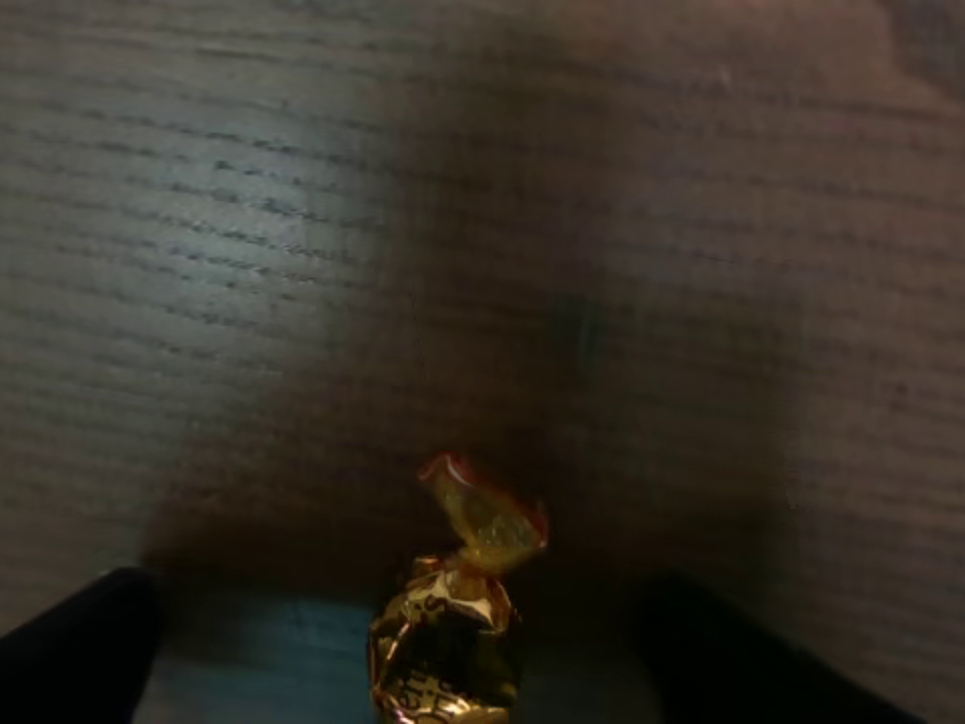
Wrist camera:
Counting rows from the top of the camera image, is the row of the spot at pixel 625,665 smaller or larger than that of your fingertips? Larger
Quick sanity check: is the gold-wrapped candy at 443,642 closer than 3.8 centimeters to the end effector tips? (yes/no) Yes
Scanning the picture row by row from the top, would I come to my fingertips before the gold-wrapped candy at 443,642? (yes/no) Yes
